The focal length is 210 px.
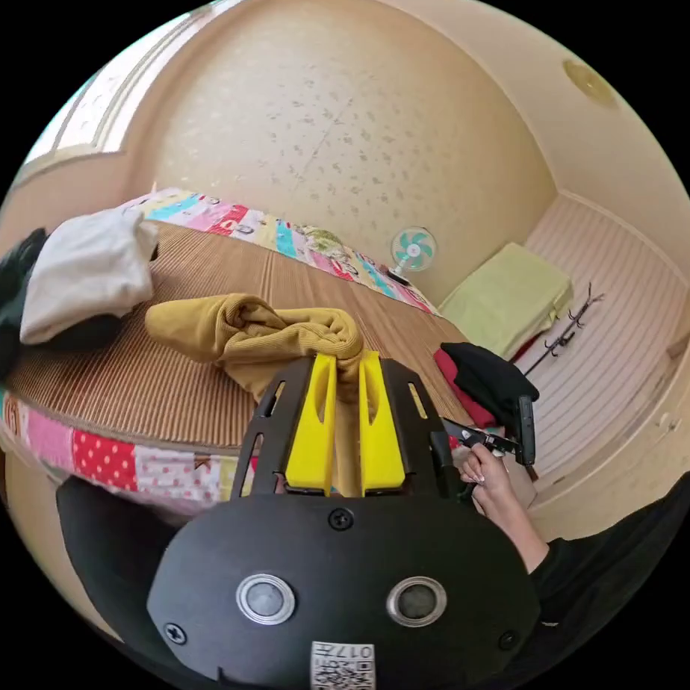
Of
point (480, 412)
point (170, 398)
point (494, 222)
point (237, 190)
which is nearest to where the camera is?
point (170, 398)

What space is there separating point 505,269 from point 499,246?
0.406 meters

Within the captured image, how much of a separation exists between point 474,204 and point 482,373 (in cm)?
230.5

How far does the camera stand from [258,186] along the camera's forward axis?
1.476 meters

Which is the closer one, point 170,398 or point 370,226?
point 170,398

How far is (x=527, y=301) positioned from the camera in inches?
77.78

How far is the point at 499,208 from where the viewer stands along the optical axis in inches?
75.93

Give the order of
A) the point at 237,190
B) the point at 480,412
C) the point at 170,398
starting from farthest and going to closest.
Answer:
1. the point at 237,190
2. the point at 480,412
3. the point at 170,398

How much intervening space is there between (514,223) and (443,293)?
1529 millimetres

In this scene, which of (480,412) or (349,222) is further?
(349,222)

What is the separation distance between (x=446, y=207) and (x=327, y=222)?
1.334m

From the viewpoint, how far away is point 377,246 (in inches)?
82.77

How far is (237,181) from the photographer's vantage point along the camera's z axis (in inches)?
54.82

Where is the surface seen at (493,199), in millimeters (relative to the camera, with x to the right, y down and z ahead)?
(1819, -1832, 1846)

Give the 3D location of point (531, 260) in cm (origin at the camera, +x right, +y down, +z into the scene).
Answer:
(242.2, -114.9, 197.0)

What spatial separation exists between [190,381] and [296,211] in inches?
74.74

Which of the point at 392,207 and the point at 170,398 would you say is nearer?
the point at 170,398

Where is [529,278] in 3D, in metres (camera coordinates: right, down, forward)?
(2.321, -0.873, 1.978)

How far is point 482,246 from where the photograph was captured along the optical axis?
90.23 inches

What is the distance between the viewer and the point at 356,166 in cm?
153.6

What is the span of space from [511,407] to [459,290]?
2526 mm

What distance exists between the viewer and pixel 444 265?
241.4 centimetres

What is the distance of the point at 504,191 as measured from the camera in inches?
69.34
